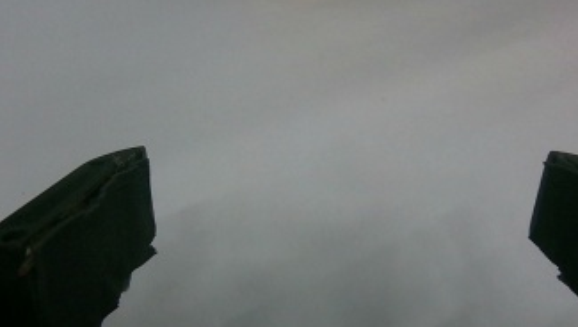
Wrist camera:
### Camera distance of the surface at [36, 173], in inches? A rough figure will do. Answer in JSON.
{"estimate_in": 6}

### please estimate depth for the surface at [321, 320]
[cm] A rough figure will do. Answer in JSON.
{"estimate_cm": 12}

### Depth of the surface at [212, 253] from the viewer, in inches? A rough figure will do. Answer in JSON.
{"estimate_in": 5}

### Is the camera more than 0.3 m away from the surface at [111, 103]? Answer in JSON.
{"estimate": false}

